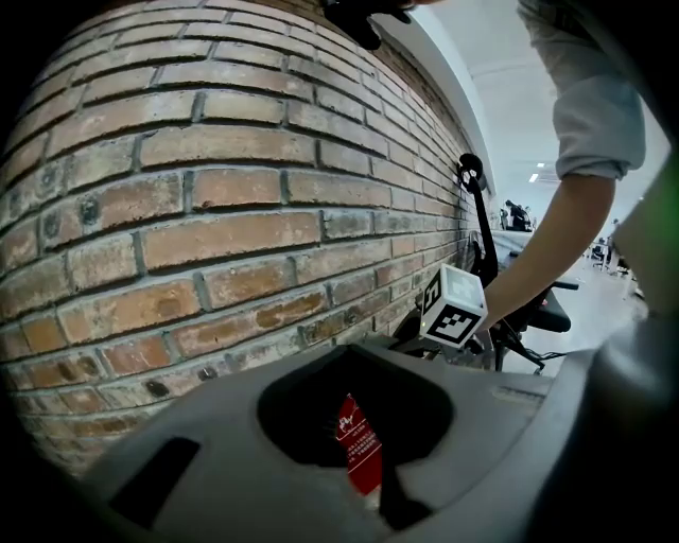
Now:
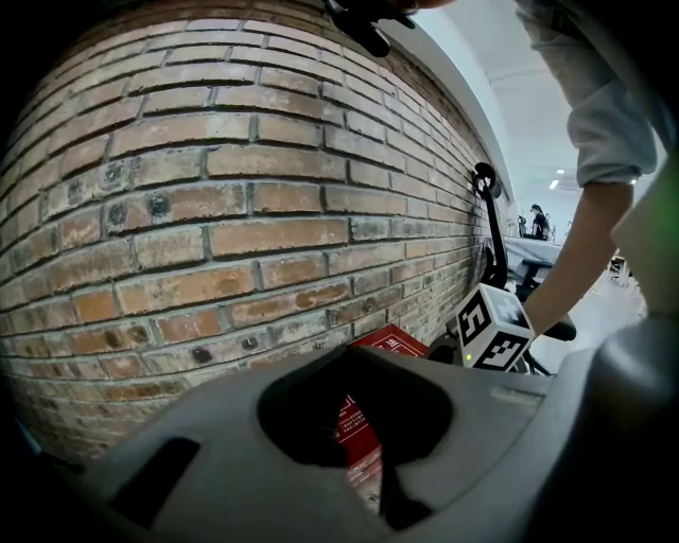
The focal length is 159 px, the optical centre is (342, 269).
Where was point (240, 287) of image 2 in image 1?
[183, 308]
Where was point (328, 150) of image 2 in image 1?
[292, 127]
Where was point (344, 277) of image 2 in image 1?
[318, 285]
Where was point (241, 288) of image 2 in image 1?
[184, 310]
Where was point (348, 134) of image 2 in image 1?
[318, 110]
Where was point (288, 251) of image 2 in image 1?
[239, 258]
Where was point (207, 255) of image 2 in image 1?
[141, 268]
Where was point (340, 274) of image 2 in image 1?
[312, 281]
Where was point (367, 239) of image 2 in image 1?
[345, 236]
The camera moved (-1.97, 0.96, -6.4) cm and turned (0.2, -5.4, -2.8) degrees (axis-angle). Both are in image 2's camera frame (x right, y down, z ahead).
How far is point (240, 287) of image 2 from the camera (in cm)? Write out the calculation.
Match in image 1: (183, 308)
Lens distortion: too large to triangulate
Depth by eye ≈ 22.3 cm
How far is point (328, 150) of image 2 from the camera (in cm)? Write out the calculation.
Match in image 1: (292, 127)
Lens distortion: too large to triangulate
Depth by eye ≈ 25.3 cm
